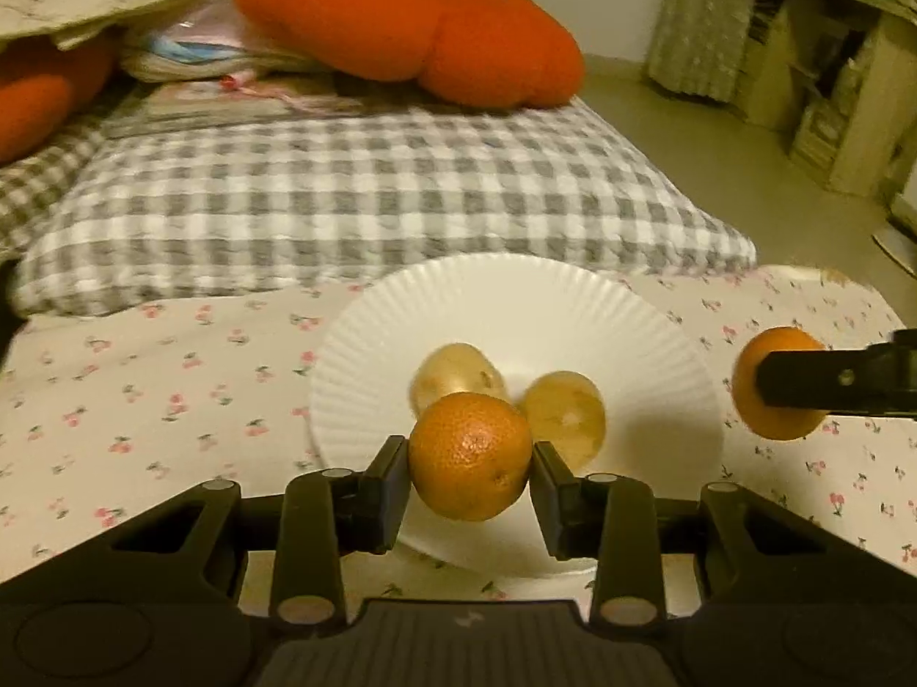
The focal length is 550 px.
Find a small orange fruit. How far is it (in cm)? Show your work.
Position in the image: (470, 447)
Opposite edges: (460, 519), (478, 393)
Span in pixels = √((478 − 460)² + (519 − 393)²) = 127 px
Real span ≈ 3.3 cm
Distance = focal length × real span ÷ span in pixels = 550 × 3.3 ÷ 127 = 14.3 cm
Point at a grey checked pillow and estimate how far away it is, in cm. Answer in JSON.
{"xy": [238, 209], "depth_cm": 34.2}
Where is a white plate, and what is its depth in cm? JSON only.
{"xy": [535, 315], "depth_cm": 33.2}
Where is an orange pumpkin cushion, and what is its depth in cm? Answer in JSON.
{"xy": [368, 11], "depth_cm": 37.7}
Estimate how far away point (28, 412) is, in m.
0.26
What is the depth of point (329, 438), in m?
0.23
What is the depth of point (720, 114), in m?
2.00
